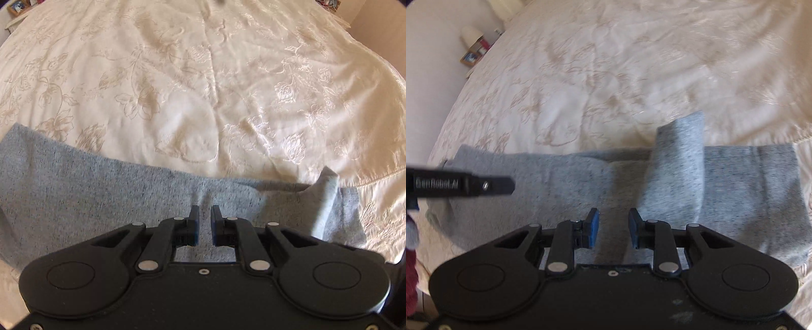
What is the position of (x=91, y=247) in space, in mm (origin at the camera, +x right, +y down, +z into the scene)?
(-47, 33, 64)

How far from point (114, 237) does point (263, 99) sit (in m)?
0.35

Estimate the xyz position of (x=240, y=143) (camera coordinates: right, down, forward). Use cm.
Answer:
(5.7, -3.7, 30.4)

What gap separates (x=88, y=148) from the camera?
0.25 metres

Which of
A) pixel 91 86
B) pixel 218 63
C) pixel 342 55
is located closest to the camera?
pixel 91 86

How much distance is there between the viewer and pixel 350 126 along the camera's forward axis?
0.36m

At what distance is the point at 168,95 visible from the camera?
303mm

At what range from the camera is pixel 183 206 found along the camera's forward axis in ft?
0.82

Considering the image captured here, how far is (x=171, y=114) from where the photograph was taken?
0.29 metres

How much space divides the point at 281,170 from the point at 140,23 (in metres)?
0.49

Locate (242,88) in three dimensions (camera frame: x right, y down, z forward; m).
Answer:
(0.073, -0.149, 0.341)

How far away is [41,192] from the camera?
0.21m

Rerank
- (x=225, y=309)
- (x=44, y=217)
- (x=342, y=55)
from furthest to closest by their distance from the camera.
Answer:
1. (x=342, y=55)
2. (x=44, y=217)
3. (x=225, y=309)

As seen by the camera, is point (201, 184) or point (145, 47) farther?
point (145, 47)

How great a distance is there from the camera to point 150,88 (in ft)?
0.98

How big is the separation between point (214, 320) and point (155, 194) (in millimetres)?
224

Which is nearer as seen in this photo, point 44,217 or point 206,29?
point 44,217

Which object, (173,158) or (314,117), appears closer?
(173,158)

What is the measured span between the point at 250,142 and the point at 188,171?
0.12 metres

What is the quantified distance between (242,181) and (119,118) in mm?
216

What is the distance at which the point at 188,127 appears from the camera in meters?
0.30

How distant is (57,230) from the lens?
0.676 feet

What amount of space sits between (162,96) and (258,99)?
0.585 feet
